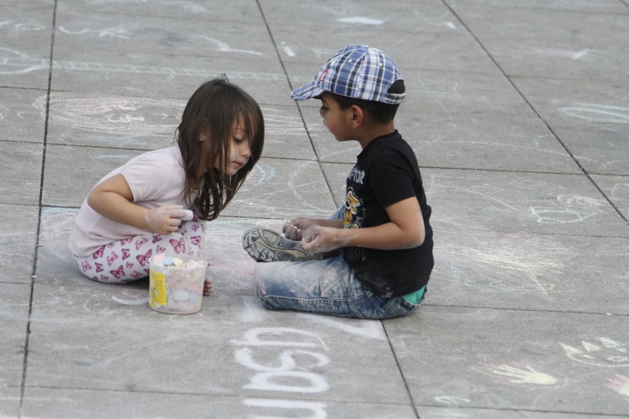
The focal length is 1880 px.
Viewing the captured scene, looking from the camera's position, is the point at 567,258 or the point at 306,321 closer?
the point at 306,321

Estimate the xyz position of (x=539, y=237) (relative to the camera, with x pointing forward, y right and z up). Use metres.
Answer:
(9.80, 1.17, -0.14)

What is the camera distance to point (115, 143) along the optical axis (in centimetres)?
1124

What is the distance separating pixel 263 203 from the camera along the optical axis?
10031 mm

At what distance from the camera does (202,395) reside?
247 inches

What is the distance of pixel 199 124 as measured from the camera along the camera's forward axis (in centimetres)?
740

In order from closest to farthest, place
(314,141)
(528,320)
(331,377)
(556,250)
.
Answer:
(331,377) → (528,320) → (556,250) → (314,141)

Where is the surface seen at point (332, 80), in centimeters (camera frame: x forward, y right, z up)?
(725, 7, 50)

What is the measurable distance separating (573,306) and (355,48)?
5.57 feet

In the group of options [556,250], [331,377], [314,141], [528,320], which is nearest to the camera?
[331,377]

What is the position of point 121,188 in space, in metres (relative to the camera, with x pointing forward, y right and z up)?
(7.32, -0.75, 0.08)

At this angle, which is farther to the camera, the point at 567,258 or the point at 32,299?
the point at 567,258

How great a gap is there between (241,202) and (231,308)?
2397mm

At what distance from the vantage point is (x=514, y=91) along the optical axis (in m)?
14.6

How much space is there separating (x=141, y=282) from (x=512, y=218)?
2.91m

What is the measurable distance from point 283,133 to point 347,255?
463 cm

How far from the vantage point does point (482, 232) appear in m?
9.80

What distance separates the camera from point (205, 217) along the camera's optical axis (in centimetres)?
786

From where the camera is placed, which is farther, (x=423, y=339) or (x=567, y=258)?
(x=567, y=258)

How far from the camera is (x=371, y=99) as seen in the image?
7.17 m

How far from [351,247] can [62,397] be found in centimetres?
181

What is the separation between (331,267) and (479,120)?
18.8ft

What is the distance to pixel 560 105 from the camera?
46.6ft
